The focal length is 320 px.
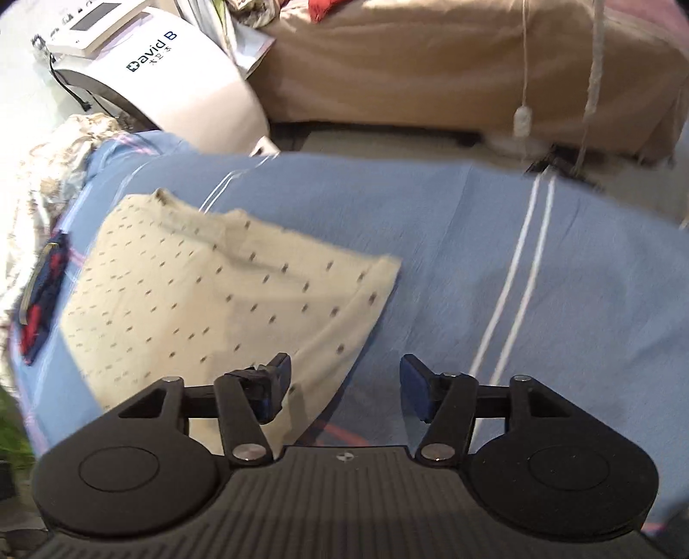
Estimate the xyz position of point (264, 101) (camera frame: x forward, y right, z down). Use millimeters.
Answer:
(1196, -353, -776)

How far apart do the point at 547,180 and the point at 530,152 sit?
93.3cm

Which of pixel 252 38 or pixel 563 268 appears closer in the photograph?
pixel 563 268

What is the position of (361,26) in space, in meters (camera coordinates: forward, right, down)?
(0.729, 0.046, -0.756)

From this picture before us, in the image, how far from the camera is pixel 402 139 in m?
1.12

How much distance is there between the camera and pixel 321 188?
0.26m

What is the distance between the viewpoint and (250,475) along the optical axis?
0.05 meters

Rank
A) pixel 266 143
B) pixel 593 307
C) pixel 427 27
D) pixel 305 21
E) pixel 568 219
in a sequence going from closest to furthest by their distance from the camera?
pixel 593 307 < pixel 568 219 < pixel 427 27 < pixel 305 21 < pixel 266 143

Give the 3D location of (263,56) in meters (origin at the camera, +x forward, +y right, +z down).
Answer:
(0.951, -0.308, -0.835)

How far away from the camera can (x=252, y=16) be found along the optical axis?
78.4cm

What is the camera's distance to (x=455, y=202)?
0.22 m

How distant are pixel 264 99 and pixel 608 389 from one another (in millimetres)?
1443

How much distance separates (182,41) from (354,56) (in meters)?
0.57

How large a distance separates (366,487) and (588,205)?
0.24 m

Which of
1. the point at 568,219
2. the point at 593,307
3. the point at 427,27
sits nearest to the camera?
the point at 593,307

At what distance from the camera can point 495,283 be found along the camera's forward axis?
184 millimetres

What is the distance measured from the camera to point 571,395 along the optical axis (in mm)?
141

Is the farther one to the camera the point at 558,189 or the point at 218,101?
the point at 218,101

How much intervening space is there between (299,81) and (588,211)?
116.5 centimetres

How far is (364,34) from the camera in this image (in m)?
0.75

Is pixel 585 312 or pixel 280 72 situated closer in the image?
pixel 585 312

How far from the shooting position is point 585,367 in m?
0.14

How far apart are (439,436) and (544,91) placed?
3.303 ft
